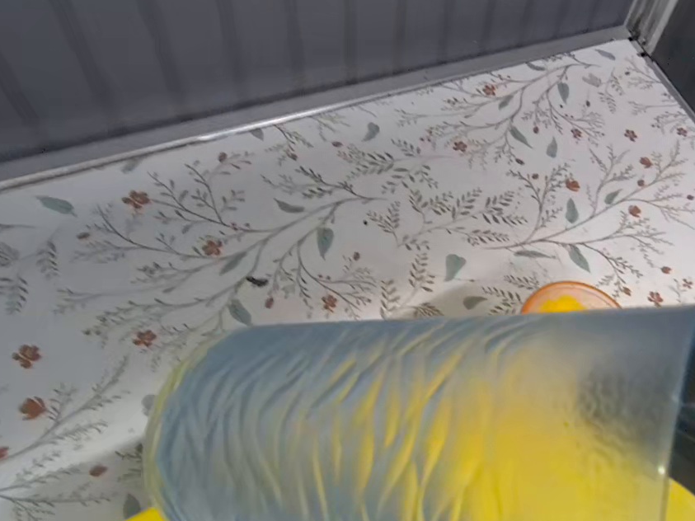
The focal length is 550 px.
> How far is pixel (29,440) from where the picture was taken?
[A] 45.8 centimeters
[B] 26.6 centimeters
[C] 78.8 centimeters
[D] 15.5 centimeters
A
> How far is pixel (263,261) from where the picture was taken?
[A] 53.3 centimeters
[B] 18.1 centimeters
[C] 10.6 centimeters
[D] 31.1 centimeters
A
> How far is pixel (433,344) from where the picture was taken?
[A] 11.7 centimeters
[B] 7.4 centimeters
A
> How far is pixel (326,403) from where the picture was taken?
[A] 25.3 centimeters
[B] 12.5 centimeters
B
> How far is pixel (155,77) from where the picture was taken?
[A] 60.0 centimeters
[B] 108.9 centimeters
A
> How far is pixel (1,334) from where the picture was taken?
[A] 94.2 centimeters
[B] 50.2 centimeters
B
